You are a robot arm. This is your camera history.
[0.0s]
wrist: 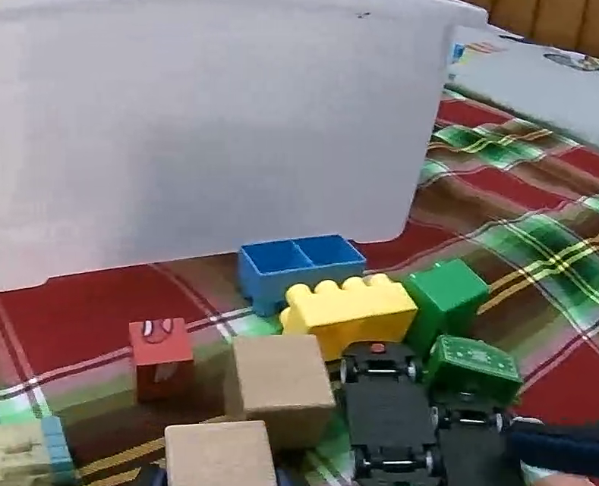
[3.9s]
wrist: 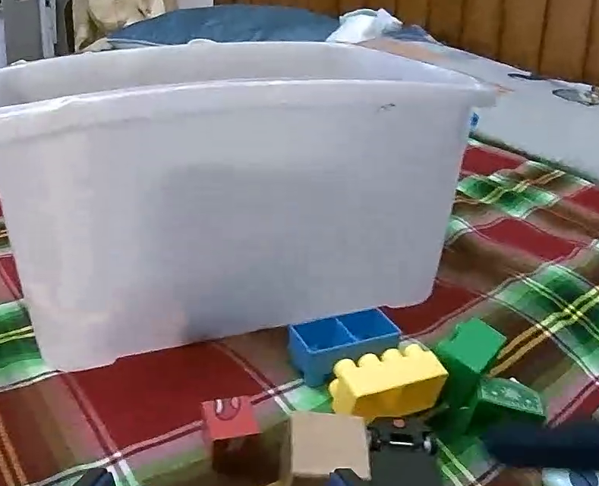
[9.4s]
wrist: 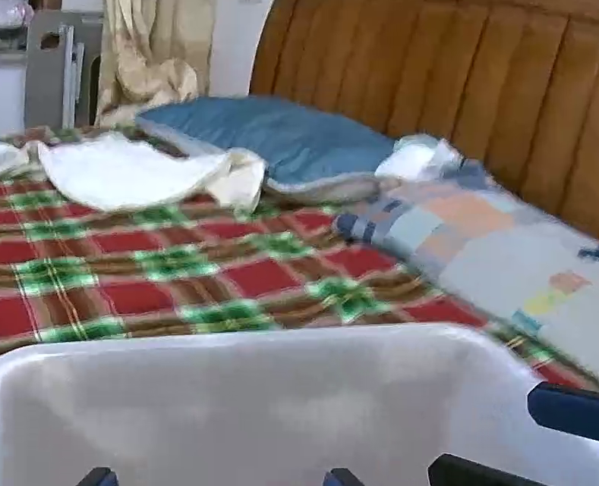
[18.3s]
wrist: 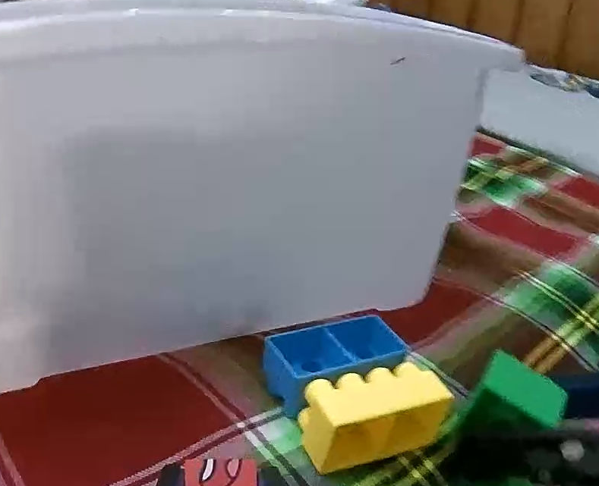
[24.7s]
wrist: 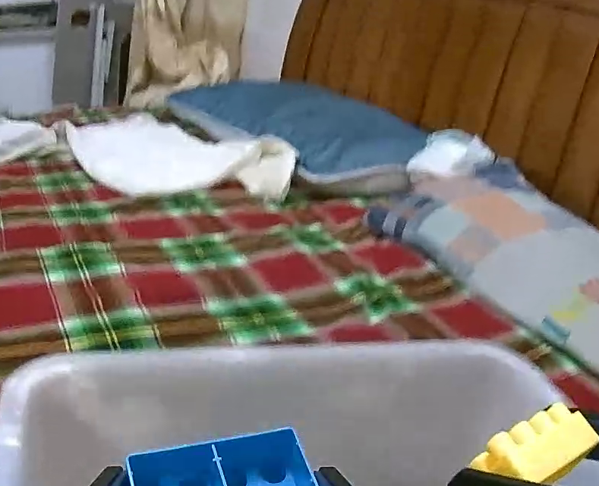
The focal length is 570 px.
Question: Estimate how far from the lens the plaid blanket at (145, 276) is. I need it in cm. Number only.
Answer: 60.5

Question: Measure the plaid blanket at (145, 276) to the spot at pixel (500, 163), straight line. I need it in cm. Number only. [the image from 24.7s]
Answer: 70.0

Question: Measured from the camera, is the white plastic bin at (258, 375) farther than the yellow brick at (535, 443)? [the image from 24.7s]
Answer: yes

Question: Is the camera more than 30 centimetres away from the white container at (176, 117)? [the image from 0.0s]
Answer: no

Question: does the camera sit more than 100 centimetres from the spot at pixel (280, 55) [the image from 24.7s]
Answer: yes

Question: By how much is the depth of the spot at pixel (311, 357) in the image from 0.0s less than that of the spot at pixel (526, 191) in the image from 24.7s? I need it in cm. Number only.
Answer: 74.6

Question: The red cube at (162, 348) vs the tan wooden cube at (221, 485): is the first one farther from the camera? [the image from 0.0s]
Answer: yes

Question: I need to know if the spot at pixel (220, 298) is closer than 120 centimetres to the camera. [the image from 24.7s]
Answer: yes

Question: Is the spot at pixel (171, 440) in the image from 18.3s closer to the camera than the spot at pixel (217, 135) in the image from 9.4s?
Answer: yes

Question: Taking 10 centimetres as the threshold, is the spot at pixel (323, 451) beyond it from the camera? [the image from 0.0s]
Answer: yes

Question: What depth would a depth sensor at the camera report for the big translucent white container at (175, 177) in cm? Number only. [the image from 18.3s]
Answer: 18.7

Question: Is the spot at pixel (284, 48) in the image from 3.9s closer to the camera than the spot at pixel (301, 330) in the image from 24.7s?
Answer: yes

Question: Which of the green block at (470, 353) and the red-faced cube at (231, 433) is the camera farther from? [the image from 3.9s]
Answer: green block

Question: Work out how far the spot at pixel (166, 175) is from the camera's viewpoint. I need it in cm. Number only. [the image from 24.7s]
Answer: 91.3

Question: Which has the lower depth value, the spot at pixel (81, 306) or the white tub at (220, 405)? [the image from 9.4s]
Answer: white tub at (220, 405)

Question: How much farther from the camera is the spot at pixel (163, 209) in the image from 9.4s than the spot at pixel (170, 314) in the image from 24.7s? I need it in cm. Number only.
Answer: 32.9

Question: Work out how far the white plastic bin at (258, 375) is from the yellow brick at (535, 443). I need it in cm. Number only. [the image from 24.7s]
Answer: 13.1

